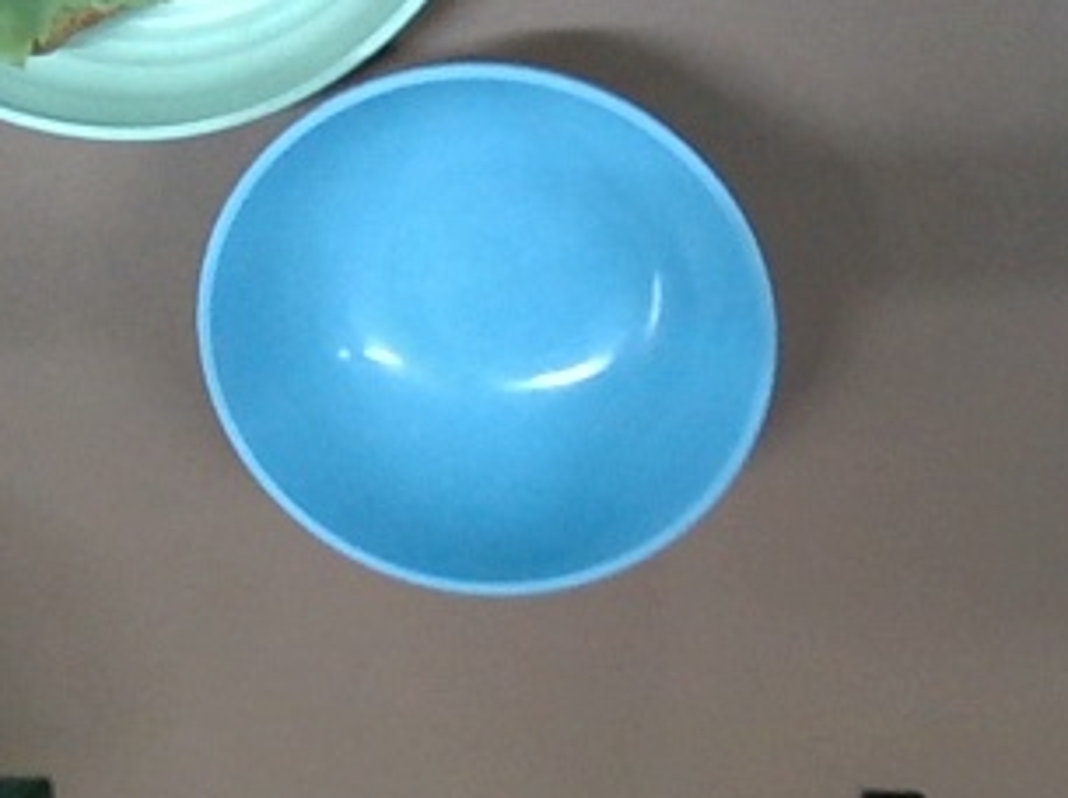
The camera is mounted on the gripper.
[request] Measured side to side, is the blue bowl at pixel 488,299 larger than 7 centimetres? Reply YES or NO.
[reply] YES
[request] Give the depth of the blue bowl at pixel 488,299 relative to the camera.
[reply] 35.7 centimetres
